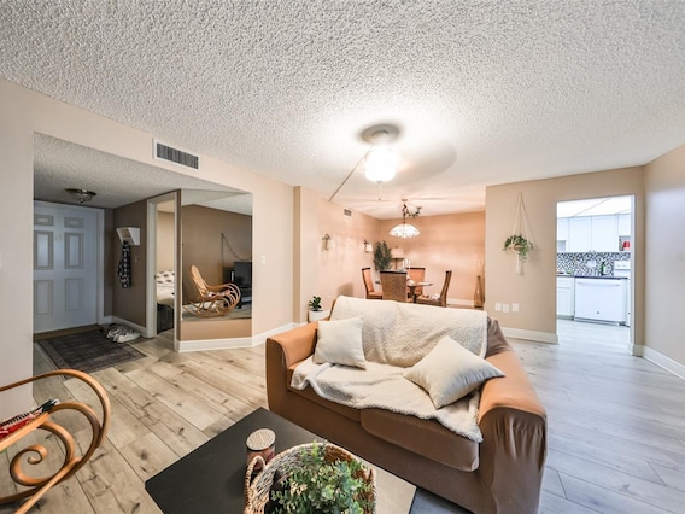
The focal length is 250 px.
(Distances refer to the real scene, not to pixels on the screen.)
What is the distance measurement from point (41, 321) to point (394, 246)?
729 cm

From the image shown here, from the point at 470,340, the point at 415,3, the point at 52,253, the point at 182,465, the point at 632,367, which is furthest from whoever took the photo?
the point at 52,253

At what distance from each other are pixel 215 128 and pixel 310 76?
1151 millimetres

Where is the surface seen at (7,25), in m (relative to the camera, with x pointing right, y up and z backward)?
(-1.73, 1.19, -1.22)

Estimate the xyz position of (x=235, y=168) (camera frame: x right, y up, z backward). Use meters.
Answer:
(-1.41, 1.17, -3.22)

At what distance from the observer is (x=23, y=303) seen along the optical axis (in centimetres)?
167

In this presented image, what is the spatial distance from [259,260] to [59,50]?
8.45 feet

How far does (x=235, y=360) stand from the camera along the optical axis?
9.88 feet

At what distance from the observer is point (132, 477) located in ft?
4.53

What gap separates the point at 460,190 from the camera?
4.37 metres

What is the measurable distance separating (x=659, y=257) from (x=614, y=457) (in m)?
2.75

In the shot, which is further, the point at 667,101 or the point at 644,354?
the point at 644,354

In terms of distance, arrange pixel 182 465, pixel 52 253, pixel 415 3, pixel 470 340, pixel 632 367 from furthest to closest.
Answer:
1. pixel 52 253
2. pixel 632 367
3. pixel 470 340
4. pixel 415 3
5. pixel 182 465

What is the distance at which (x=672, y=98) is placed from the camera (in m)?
1.94

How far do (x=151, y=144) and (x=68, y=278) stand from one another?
11.4 feet

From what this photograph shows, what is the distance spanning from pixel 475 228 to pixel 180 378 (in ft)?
21.7

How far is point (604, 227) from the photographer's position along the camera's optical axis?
5.08 m

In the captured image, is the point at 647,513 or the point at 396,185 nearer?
the point at 647,513

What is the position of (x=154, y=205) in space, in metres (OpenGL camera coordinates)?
(-2.86, 0.78, -3.68)

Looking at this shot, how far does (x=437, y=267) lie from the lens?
22.4ft

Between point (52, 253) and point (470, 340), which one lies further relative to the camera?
point (52, 253)

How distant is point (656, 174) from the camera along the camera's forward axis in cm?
309

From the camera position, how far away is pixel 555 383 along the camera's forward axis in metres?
2.57
